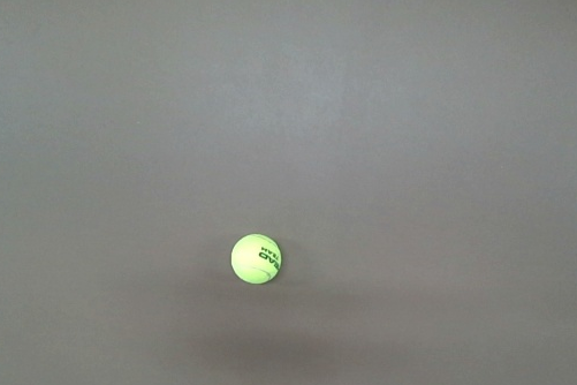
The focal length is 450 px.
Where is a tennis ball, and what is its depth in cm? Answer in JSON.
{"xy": [256, 253], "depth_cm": 56.6}
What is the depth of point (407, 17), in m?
0.56
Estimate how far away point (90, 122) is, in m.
0.59
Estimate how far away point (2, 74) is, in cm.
58.4
